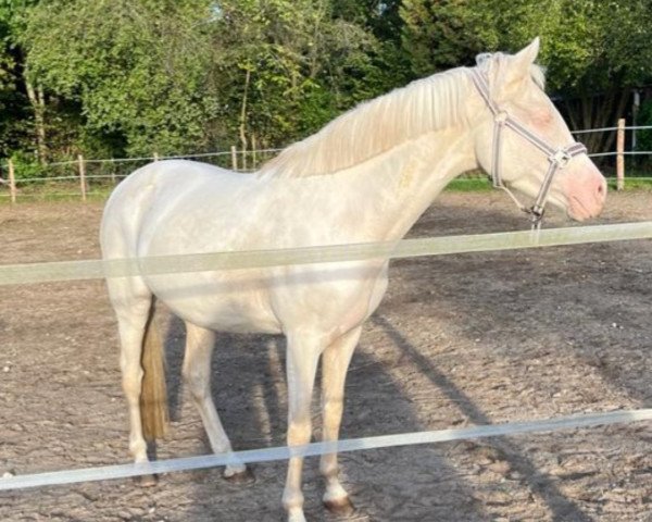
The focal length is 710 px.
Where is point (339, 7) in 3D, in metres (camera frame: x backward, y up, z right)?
(-28.16, 10.11, 0.54)

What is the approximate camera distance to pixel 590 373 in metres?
4.69

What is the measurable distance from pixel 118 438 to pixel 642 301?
469cm

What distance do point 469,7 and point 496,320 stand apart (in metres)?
18.1

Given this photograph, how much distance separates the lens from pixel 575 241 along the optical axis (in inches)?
74.0

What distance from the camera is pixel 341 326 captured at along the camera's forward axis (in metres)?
2.87

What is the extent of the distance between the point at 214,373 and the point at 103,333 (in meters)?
1.60

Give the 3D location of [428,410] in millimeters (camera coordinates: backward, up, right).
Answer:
(-4215, -891, 612)

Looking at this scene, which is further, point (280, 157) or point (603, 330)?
point (603, 330)

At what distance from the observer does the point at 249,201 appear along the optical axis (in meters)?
3.16

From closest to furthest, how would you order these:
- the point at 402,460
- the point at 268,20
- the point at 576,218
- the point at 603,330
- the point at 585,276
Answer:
1. the point at 576,218
2. the point at 402,460
3. the point at 603,330
4. the point at 585,276
5. the point at 268,20

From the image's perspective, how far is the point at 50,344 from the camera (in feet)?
19.5

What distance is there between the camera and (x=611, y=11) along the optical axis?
1731cm

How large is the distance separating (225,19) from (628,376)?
19734mm

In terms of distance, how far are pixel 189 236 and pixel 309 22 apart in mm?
21133

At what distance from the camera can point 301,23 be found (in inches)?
874

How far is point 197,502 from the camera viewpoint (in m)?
3.36

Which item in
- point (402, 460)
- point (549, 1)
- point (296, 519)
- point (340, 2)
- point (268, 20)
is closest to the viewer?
point (296, 519)

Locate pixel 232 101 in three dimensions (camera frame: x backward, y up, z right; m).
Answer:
(-24.08, 5.42, -3.20)

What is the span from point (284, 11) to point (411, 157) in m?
20.6

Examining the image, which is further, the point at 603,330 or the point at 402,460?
the point at 603,330

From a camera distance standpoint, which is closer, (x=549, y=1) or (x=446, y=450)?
(x=446, y=450)

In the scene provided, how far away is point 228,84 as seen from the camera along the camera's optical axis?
77.0ft
